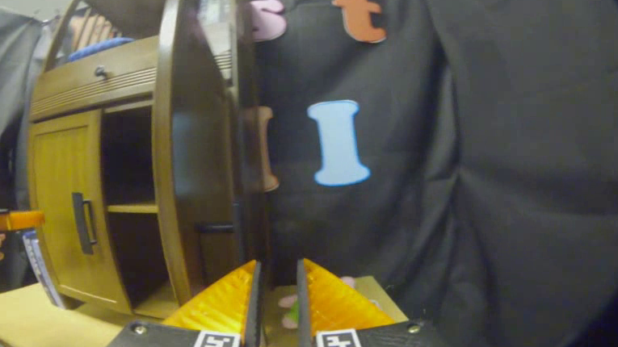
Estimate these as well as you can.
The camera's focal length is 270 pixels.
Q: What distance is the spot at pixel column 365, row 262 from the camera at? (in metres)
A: 0.818 m.
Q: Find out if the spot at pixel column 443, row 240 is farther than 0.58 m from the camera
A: Yes.
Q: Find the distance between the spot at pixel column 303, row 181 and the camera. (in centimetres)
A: 77.5 cm.
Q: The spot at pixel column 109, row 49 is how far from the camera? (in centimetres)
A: 34.4 cm.
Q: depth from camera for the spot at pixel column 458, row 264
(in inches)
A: 33.6 in.
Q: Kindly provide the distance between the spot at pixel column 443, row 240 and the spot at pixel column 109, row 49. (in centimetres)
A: 120.6 cm.
